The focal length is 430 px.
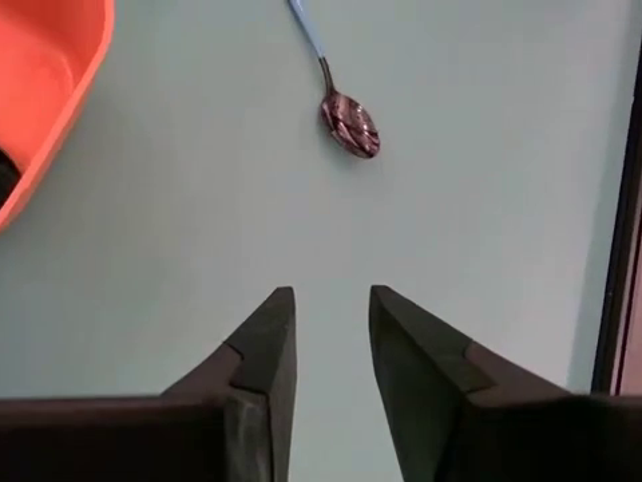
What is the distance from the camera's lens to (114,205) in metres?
0.233

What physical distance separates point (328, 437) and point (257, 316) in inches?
8.55

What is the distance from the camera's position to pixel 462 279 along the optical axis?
13.37 inches

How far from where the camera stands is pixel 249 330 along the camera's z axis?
80 mm

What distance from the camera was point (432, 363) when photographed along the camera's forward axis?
0.232ft

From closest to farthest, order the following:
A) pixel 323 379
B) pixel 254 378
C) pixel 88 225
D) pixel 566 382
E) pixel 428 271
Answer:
1. pixel 254 378
2. pixel 88 225
3. pixel 323 379
4. pixel 428 271
5. pixel 566 382

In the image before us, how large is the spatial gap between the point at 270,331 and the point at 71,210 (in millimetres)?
192

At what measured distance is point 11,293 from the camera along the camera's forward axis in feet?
0.676

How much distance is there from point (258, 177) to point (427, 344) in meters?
0.213

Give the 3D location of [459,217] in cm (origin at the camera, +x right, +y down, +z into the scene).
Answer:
(10.5, -1.8, 34.4)

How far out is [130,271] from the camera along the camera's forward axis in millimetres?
234

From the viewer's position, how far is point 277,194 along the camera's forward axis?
0.912 feet

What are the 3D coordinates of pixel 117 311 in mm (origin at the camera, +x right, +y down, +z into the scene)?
(-110, 38, 226)

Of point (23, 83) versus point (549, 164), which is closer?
point (23, 83)

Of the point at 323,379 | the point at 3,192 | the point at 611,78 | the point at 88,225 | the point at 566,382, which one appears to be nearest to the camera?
the point at 3,192

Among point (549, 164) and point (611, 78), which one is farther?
point (611, 78)

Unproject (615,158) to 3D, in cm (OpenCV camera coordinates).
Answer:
(27.9, -7.8, 43.6)

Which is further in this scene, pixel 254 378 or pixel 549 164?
pixel 549 164

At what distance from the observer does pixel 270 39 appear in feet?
0.933

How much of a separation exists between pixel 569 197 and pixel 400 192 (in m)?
0.180

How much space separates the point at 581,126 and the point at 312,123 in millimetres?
274

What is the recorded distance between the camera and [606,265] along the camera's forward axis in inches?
16.32

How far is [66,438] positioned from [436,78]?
0.359 m
